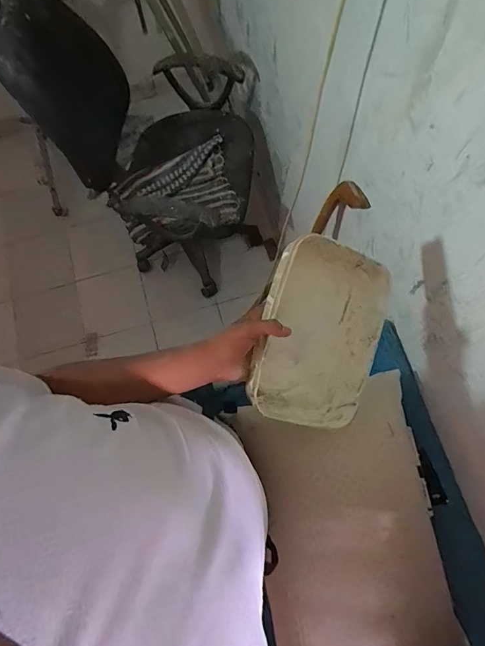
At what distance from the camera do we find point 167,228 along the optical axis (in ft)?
4.18

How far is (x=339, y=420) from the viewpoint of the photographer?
0.59 m

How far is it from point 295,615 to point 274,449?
10.51 inches

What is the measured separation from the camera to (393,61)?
58.8 cm

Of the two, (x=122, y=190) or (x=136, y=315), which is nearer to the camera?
(x=122, y=190)

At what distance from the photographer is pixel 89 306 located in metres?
1.74

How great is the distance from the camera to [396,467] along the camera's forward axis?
665mm

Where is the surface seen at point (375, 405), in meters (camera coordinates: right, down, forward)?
(0.253, 0.158, 0.703)

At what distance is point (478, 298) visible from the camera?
556 mm

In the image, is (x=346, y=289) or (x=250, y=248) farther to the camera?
(x=250, y=248)

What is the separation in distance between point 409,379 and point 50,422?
75.9 centimetres

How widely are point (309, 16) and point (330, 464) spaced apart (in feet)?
3.51

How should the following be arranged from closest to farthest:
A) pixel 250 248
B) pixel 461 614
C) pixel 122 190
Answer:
pixel 461 614, pixel 122 190, pixel 250 248

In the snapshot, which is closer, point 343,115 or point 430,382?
point 430,382

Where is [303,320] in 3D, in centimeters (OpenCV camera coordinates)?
(9.7, -0.4, 59.1)

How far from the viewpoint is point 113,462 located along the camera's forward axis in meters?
0.25

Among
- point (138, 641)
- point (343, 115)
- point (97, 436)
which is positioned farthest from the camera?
point (343, 115)

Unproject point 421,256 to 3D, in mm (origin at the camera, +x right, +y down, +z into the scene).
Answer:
(319, -118, 671)

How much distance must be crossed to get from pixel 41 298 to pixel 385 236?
160.2cm

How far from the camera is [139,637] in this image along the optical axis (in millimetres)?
187

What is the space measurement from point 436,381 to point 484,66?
50.6 cm

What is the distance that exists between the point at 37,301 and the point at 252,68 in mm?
1348

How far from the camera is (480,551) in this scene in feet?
2.29
